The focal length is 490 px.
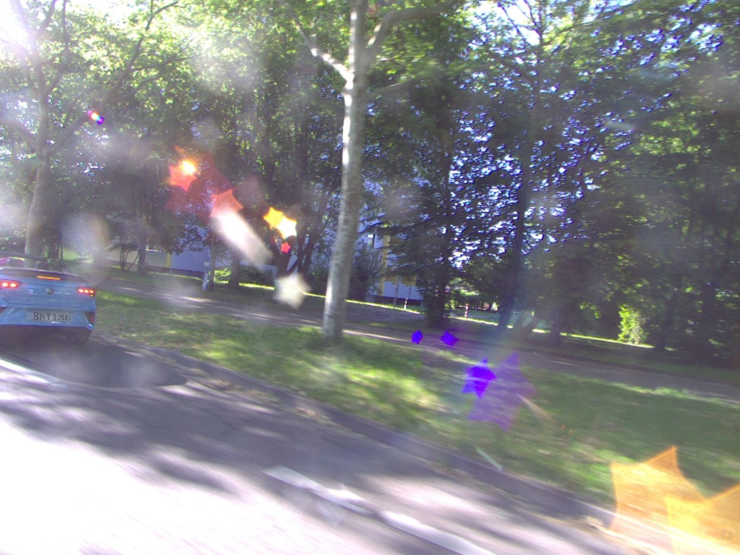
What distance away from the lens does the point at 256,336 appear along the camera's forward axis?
10.7 metres

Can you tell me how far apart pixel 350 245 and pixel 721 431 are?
22.0ft

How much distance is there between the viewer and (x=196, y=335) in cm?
1061

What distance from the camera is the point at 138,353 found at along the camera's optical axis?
8.51 m

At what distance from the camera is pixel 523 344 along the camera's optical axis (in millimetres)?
16918

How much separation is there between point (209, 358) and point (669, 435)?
6.74 metres

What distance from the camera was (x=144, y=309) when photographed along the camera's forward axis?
46.6 ft

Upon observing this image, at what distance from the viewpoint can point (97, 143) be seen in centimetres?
2381

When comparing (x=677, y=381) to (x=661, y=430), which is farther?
(x=677, y=381)

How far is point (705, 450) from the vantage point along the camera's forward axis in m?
5.98

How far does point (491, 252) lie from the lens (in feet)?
53.9

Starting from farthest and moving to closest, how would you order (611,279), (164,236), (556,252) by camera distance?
(164,236)
(556,252)
(611,279)

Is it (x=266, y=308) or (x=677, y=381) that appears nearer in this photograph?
(x=677, y=381)

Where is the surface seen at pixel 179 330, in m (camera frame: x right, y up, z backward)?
(-4.43, -1.19, -11.11)

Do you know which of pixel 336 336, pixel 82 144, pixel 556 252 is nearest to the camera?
pixel 336 336

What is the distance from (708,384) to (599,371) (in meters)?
2.57

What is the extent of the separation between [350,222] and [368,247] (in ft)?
105

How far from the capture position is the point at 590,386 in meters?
9.36

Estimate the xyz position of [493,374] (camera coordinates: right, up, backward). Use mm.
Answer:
(2396, -1817, -9554)

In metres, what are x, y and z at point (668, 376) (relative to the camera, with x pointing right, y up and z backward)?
(7.99, -2.55, -13.35)

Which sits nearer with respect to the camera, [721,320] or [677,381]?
[677,381]

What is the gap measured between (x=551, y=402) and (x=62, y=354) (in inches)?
304

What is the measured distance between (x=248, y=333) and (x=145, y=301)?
20.1 ft
